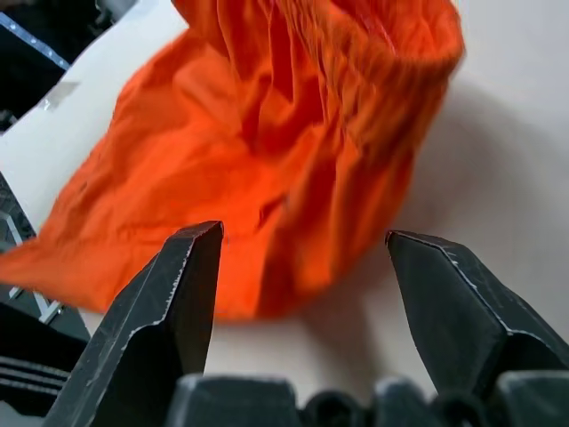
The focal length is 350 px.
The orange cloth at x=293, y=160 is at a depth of 17.6 centimetres.
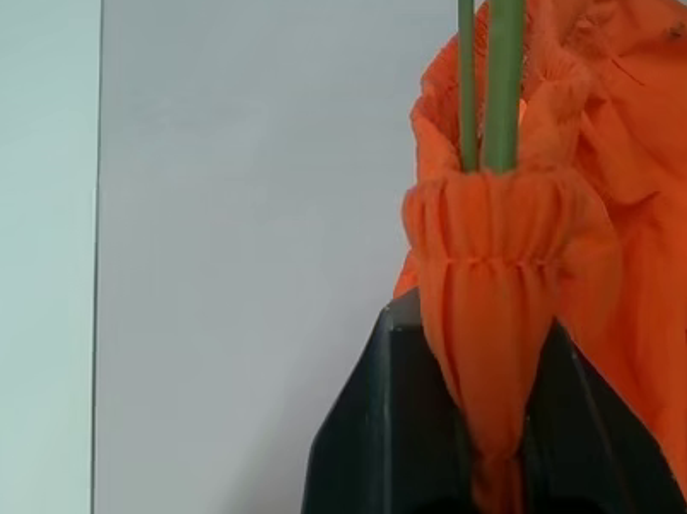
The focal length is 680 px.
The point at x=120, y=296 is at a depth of 32.8 centimetres.
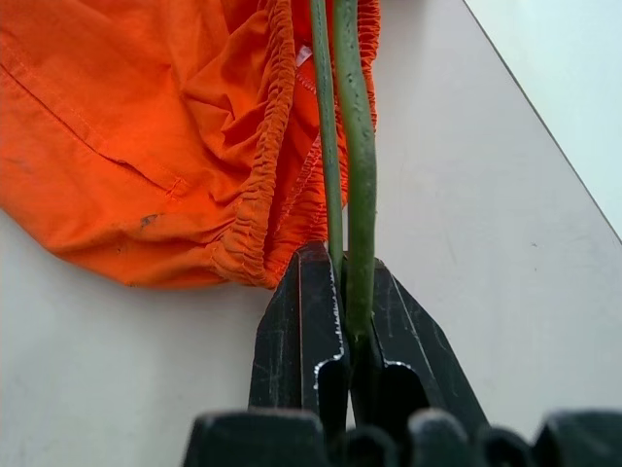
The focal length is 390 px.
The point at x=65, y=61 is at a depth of 15.3 centimetres.
